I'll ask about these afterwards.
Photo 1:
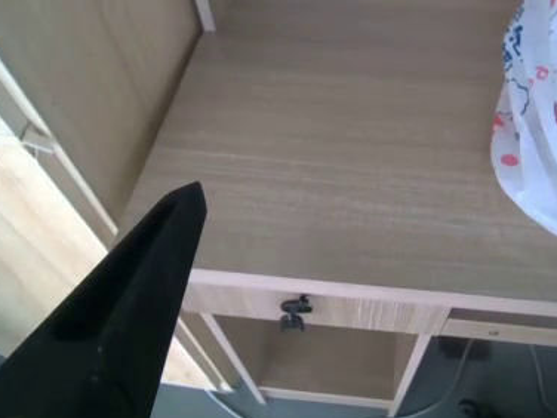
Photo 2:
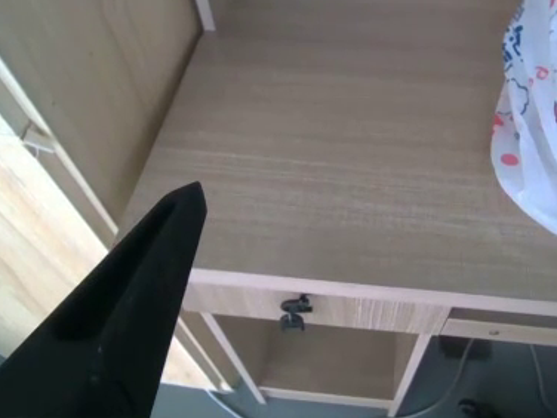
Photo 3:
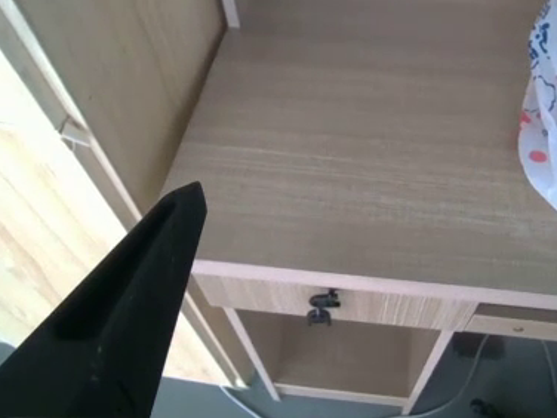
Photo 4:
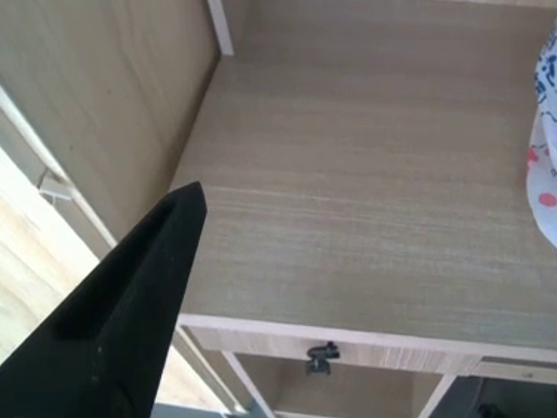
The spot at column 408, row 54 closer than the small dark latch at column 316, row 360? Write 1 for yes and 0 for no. 0
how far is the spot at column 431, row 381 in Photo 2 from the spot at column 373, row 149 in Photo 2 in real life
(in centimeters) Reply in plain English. The spot at column 373, row 149 in Photo 2 and the spot at column 431, row 381 in Photo 2 are 70.9 centimetres apart.
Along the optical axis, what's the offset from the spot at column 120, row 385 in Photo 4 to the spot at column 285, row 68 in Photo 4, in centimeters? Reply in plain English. Behind the spot at column 120, row 385 in Photo 4, at a greater camera distance, sits the spot at column 285, row 68 in Photo 4, by 47.9 centimetres.
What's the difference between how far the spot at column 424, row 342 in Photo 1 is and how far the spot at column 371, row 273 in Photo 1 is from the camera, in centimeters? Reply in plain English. Subtracting the depth of the spot at column 371, row 273 in Photo 1 from that of the spot at column 424, row 342 in Photo 1 gives 17.8 centimetres.
